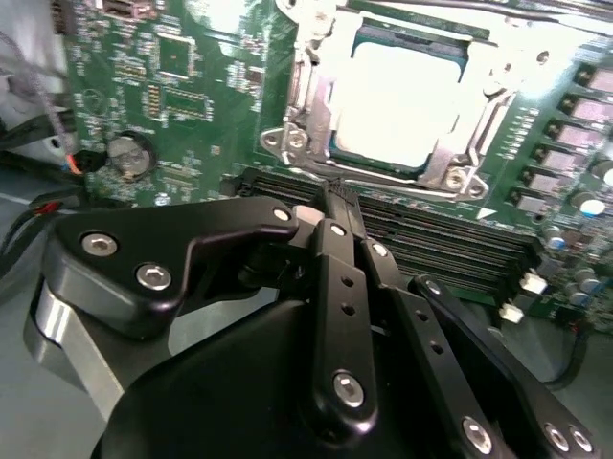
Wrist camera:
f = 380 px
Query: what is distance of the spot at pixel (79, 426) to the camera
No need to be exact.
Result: 121mm
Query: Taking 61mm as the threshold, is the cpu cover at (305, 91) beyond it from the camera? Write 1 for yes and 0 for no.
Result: 1
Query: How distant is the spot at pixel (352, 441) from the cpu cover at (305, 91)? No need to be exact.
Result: 126mm
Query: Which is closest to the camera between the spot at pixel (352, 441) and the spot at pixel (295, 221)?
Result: the spot at pixel (352, 441)
